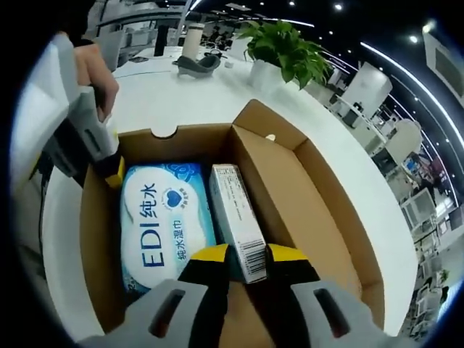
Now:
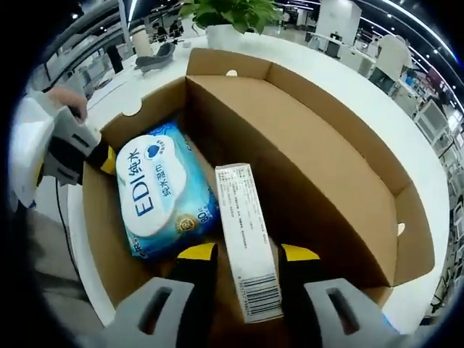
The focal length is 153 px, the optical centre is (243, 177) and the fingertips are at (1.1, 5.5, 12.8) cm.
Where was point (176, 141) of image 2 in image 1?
[200, 198]
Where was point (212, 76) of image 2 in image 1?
[253, 134]
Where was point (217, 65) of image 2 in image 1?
[263, 125]
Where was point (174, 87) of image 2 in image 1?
[216, 130]
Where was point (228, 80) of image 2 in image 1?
[264, 142]
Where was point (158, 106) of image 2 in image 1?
[191, 141]
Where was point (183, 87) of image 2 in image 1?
[224, 133]
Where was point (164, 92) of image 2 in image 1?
[204, 131]
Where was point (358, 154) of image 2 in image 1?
[346, 249]
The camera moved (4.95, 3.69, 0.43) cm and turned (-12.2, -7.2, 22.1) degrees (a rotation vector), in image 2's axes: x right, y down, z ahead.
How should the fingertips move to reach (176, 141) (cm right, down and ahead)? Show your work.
In image 1: (200, 198)
Lens distortion: too large to triangulate
Depth ≈ 14.3 cm
Right of the camera ≈ -6.9 cm
Down from the camera ≈ -3.7 cm
Offset = (right, down, depth) − fingertips = (-6.9, -3.7, 14.3) − (1.1, 5.5, 12.8) = (-8.0, -9.2, 1.5) cm
Between the fingers? no
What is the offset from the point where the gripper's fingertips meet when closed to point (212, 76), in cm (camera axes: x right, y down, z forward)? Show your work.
In image 1: (253, 134)
Lens distortion: too large to triangulate
Depth ≈ 16.5 cm
Right of the camera ≈ -4.1 cm
Down from the camera ≈ -13.1 cm
Offset = (right, down, depth) − fingertips = (-4.1, -13.1, 16.5) − (1.1, 5.5, 12.8) = (-5.2, -18.6, 3.7) cm
Between the fingers? no
